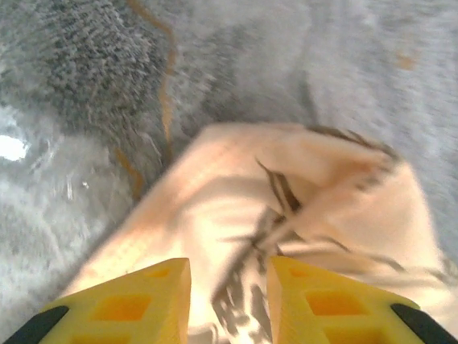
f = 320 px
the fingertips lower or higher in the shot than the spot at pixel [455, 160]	lower
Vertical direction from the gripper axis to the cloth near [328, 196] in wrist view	up
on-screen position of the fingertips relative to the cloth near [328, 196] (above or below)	below
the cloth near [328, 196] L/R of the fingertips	right
